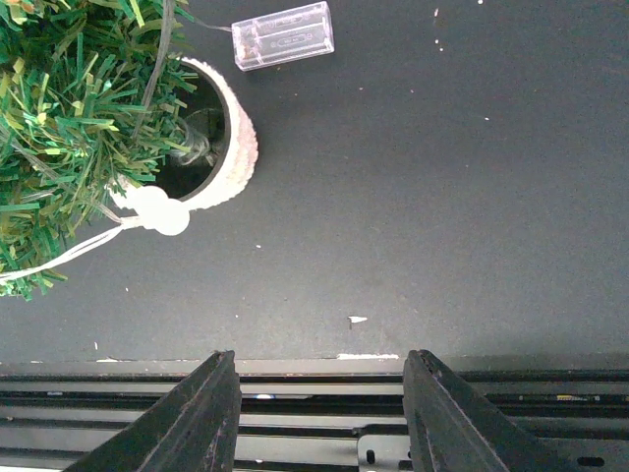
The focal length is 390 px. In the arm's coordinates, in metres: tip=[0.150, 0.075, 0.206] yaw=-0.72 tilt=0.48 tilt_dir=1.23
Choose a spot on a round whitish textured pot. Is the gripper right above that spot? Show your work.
Round whitish textured pot: at (223, 181)
Going straight down, the gripper lands at: (369, 279)
Error right in the image ≈ -0.092 m
Error up in the image ≈ 0.068 m
Image right, in the arm's axes = (cos(yaw), sin(yaw)) = (cos(-0.72), sin(-0.72)) = (0.752, -0.659)
Image up, in the arm's axes = (-sin(yaw), cos(yaw)) = (0.659, 0.752)
Move = error right × image right + error up × image up = -0.092 × (0.752, -0.659) + 0.068 × (0.659, 0.752) = (-0.024, 0.112) m
Goal = tip + move = (0.150, 0.075) + (-0.024, 0.112) = (0.126, 0.187) m
Distance to move = √((-0.024)² + 0.112²) = 0.115 m
Lined up (within 0.02 m)? 0.115 ≥ 0.02, so no
